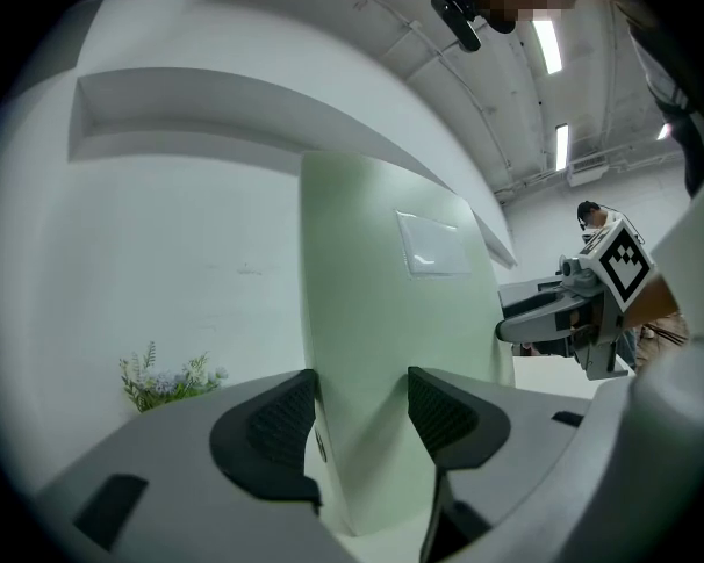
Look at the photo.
The depth of the surface at (328, 266) is 104 millimeters.
The depth of the surface at (357, 125) is 428 millimeters.
The depth of the surface at (218, 338) is 287 millimeters.
